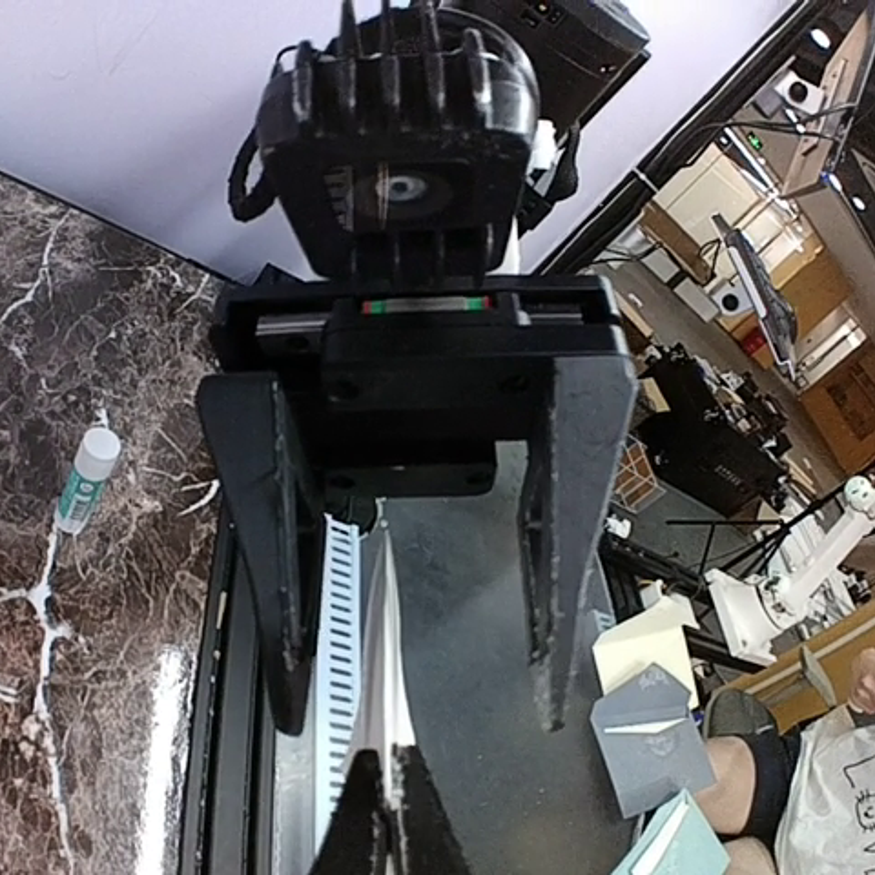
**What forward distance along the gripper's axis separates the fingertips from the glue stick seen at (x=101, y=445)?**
Moving straight along its axis, the tool tip reaches the level of the glue stick seen at (x=101, y=445) after 24.1 centimeters.

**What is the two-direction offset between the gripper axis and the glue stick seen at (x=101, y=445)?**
The alignment correction needed for the glue stick seen at (x=101, y=445) in the tool frame is 16.0 centimeters to the left and 5.2 centimeters down.

